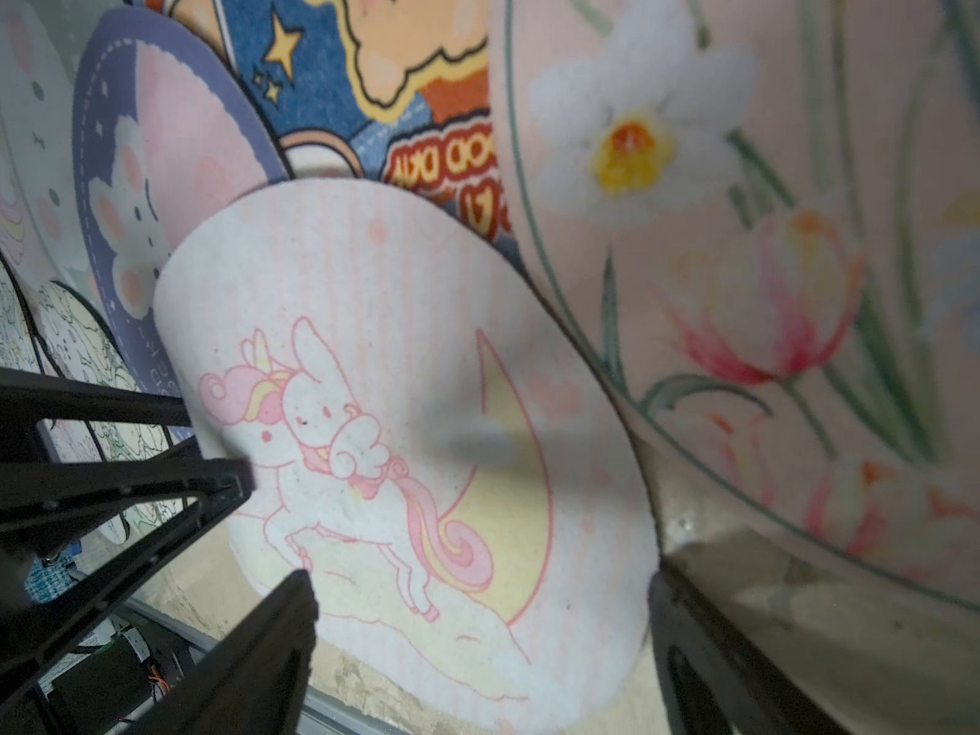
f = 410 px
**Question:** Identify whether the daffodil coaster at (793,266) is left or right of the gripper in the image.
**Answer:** right

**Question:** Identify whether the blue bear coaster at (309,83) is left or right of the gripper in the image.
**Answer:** left

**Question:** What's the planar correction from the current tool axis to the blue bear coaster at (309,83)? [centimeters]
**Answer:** left: 4.6 / up: 10.1

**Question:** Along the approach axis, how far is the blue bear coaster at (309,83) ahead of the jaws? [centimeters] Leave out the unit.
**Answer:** 6.3

